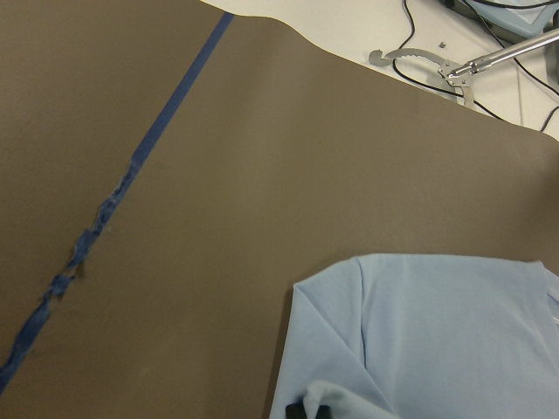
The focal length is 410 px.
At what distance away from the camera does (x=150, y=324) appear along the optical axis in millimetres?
237

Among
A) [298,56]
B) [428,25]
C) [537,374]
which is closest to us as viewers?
[537,374]

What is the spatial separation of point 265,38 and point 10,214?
0.863ft

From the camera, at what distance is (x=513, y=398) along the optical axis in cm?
26.5

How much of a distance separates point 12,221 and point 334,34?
499 mm

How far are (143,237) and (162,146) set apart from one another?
7.6 cm

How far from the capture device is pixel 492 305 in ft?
0.97

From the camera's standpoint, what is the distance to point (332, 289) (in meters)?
0.27

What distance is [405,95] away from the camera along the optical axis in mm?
394

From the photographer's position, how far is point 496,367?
27.4cm

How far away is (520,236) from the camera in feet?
1.11

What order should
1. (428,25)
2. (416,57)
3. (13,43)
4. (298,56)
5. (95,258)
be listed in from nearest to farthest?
1. (95,258)
2. (13,43)
3. (298,56)
4. (416,57)
5. (428,25)

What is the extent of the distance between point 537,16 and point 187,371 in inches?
31.98

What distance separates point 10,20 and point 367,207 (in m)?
0.33

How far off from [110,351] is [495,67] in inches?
26.87

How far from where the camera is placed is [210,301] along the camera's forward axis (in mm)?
252

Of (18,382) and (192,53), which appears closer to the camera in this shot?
(18,382)

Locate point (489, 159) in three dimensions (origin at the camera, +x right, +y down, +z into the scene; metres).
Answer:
(0.194, -0.049, 0.376)

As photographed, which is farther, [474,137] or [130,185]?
[474,137]

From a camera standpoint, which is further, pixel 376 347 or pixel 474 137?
pixel 474 137

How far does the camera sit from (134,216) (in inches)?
10.58

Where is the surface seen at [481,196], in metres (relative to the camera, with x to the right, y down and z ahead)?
(0.174, -0.013, 0.351)

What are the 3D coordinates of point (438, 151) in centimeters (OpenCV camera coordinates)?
(14.3, -5.4, 36.6)
